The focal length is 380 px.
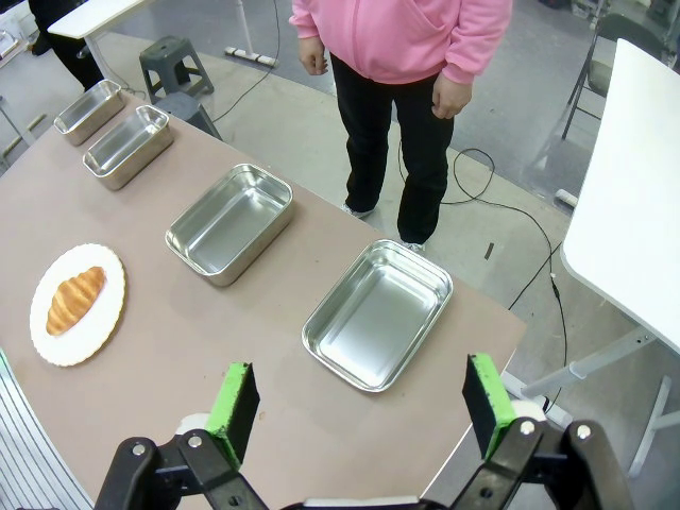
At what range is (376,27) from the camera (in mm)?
663

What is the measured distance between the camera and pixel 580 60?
2397 mm

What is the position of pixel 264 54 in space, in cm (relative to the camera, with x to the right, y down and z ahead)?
(-54.8, -149.0, 242.5)

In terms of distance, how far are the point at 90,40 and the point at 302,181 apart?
1.181 metres

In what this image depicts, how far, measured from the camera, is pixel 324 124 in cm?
203.0

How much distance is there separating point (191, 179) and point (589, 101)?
104.65 inches

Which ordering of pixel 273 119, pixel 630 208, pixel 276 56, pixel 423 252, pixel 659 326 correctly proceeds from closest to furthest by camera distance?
pixel 659 326 < pixel 630 208 < pixel 423 252 < pixel 273 119 < pixel 276 56

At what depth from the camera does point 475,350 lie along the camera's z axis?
0.486m

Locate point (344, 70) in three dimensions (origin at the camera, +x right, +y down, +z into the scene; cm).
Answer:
(1.2, -53.0, 96.4)

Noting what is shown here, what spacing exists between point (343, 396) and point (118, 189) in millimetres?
575

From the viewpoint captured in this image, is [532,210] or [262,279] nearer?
[262,279]

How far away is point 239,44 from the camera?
253.1cm

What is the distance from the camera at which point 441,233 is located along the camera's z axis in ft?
5.349

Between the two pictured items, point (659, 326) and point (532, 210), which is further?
point (532, 210)

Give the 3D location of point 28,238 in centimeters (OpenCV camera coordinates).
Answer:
(-66.7, -5.2, 62.2)

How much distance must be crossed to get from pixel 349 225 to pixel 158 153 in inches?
16.68

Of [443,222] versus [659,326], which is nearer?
[659,326]

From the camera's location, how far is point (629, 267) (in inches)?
21.11

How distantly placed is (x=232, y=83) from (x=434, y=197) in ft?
5.682

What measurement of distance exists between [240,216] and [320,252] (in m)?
0.151

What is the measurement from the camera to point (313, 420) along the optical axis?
45.3 cm

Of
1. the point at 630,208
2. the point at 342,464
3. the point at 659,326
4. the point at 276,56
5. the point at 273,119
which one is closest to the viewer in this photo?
the point at 342,464

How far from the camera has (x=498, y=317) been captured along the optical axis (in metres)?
0.505
